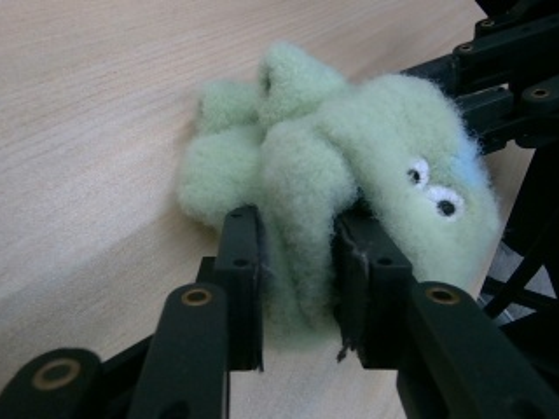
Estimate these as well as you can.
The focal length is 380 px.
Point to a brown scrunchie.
not in this picture
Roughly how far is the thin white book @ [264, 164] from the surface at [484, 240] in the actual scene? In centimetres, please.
not in view
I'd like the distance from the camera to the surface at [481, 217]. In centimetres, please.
about 10.0 cm
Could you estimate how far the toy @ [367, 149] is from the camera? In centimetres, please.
about 9.9 cm
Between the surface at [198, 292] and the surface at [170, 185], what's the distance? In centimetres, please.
about 5.6 cm
